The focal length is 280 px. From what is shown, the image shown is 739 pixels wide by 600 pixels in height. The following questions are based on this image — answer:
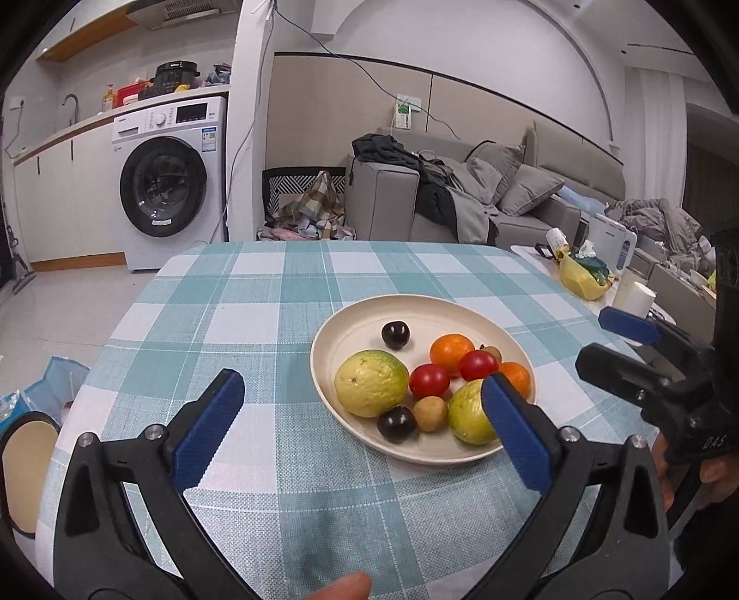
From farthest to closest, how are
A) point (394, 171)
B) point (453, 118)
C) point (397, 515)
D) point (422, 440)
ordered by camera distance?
point (453, 118)
point (394, 171)
point (422, 440)
point (397, 515)

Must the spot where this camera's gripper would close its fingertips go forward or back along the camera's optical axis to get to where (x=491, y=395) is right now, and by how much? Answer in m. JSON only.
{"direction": "back", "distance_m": 0.032}

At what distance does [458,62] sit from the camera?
145.1cm

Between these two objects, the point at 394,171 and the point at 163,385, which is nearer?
the point at 163,385

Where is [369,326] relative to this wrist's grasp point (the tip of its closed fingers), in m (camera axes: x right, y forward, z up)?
(0.009, 0.157, -0.002)

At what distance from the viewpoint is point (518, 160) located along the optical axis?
52.72 inches

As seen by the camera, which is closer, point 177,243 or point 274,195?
point 177,243

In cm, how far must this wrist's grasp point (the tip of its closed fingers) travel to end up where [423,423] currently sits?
8.6

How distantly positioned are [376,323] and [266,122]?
1.641 m

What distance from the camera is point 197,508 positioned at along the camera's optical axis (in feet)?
0.370

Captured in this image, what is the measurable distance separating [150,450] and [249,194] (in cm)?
132.9

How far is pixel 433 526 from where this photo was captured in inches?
4.88

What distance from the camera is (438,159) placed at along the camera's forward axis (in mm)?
1435

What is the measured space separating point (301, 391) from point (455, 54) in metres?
2.250

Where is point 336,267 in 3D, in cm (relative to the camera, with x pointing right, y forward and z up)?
(-3.6, 42.1, 3.5)

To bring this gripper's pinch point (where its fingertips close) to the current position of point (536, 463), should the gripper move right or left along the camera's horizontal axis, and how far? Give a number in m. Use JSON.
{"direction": "right", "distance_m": 0.051}

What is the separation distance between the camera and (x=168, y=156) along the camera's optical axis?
1036 mm

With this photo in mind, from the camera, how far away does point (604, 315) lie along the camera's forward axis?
0.163 metres

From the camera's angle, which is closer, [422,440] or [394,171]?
[422,440]

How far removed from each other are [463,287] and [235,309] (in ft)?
1.024

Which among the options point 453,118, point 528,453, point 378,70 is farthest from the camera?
point 453,118

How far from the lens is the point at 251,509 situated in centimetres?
12.3

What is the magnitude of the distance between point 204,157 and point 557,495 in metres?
1.364

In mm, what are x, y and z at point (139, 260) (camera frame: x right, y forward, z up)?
(-1153, 1146, 158)

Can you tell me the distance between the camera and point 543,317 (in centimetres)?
34.8

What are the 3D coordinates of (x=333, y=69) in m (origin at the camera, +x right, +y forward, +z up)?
(-0.173, 1.368, 1.366)

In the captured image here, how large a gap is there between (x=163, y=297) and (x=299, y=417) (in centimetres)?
24.9
